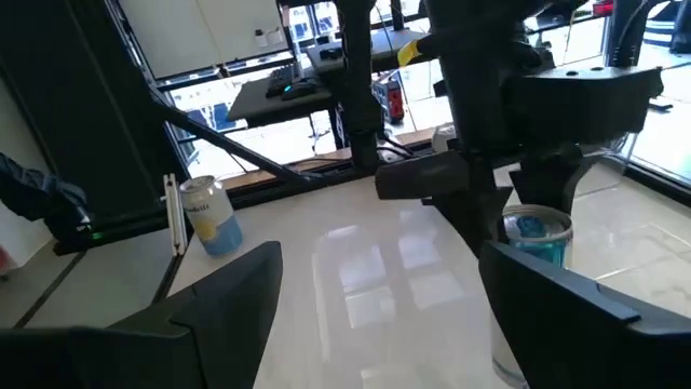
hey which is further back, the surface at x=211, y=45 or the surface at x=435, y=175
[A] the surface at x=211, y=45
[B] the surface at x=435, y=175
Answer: A
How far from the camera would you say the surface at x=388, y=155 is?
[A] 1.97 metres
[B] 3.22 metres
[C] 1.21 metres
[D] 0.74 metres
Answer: D
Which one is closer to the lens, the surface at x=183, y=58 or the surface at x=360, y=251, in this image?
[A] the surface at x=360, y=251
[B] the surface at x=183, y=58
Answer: A
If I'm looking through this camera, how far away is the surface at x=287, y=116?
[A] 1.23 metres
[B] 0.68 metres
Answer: A
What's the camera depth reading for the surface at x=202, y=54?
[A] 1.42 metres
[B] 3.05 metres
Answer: B
